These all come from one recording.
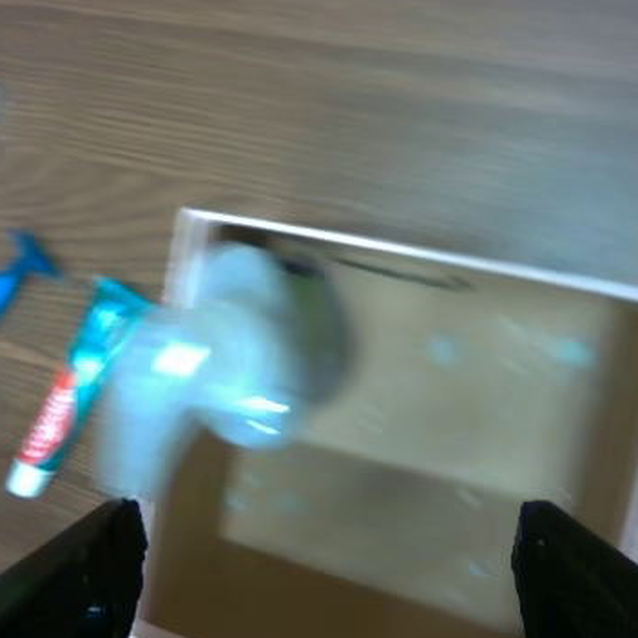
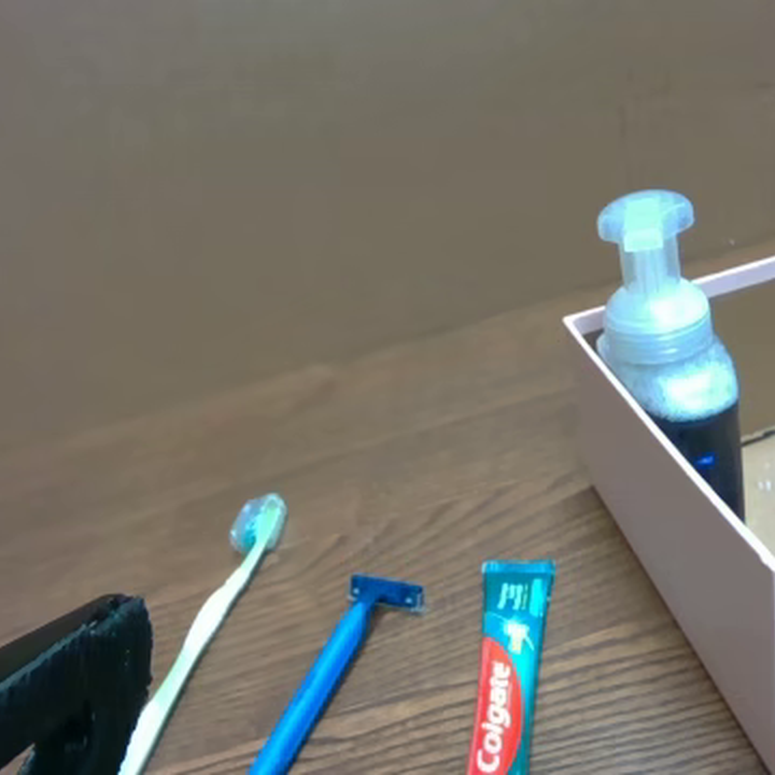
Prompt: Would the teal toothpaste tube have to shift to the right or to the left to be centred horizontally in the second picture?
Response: Left

